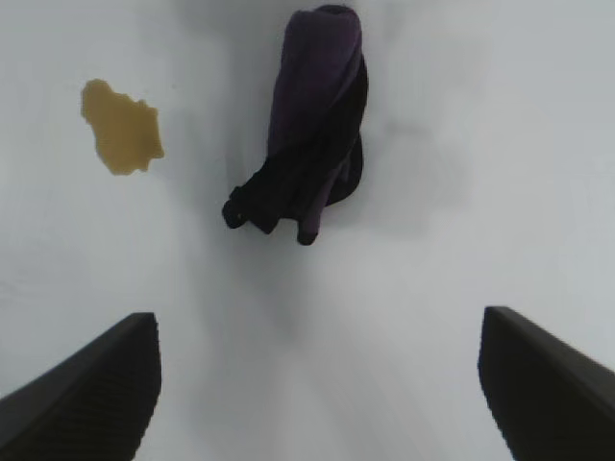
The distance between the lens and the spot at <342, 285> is 286 millimeters.
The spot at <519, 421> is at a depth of 103 millimeters.
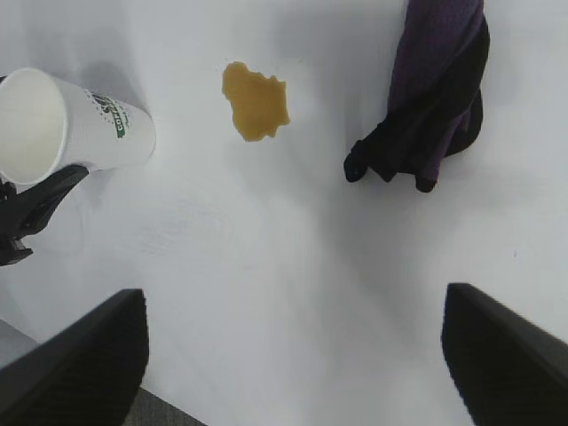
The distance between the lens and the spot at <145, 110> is 431 millimeters.
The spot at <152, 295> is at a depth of 453 millimeters.
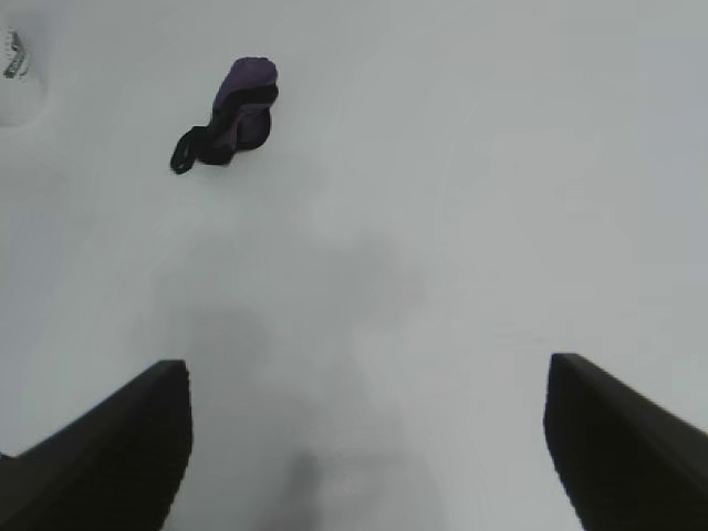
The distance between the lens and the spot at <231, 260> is 412 millimeters.
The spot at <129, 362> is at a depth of 371 millimeters.
